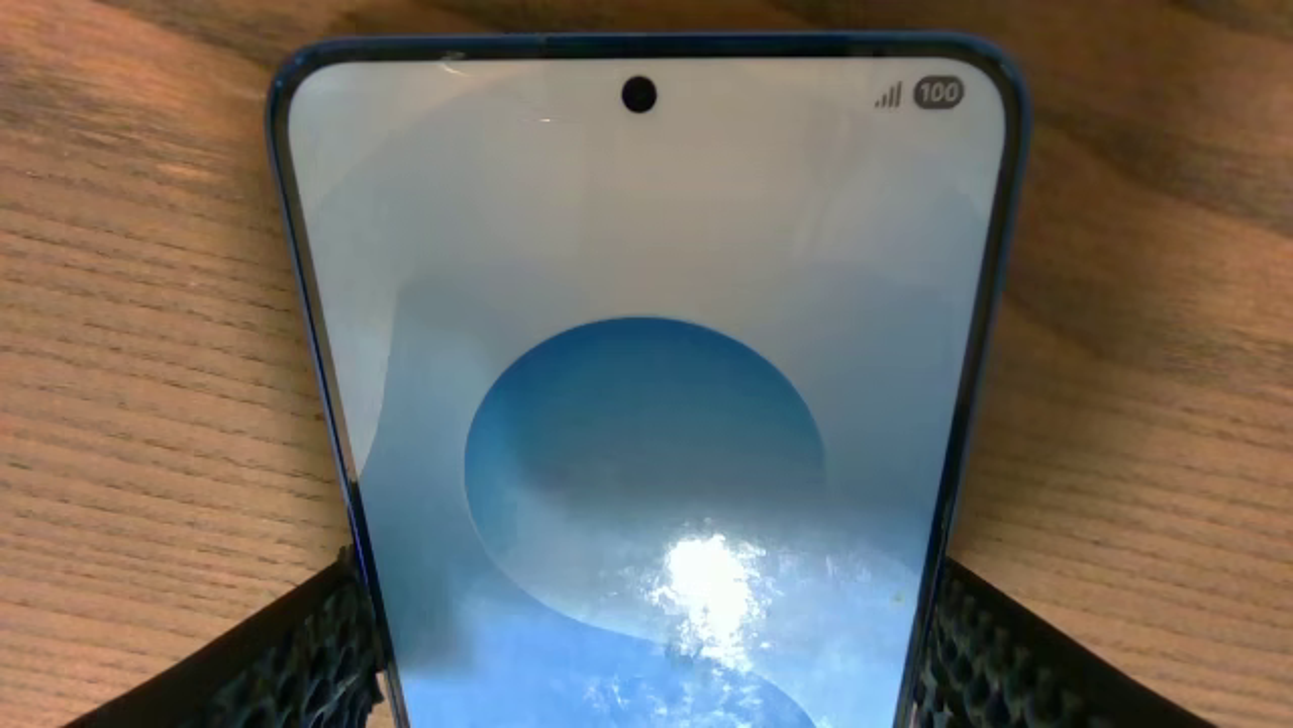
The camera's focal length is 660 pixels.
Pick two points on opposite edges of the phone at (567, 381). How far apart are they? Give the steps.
Real size ~ 7.5 cm
Endpoints: (322, 381), (974, 381)
Size in the image = 974 - 322 = 652 px
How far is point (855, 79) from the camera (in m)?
0.062
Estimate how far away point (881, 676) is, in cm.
9.0
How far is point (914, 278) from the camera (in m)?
0.069
